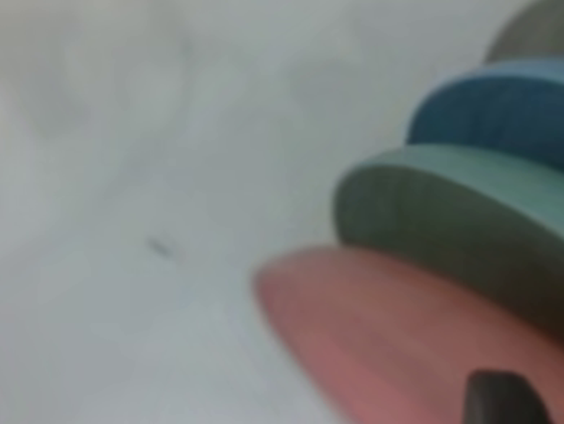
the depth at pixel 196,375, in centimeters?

around 38.3 cm

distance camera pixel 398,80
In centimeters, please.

around 42.1 cm

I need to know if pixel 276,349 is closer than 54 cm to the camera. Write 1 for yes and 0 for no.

1

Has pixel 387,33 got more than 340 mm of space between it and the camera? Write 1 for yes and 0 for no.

1

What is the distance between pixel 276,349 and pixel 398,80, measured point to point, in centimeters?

around 14.1 cm

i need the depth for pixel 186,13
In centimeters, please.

around 43.5 cm

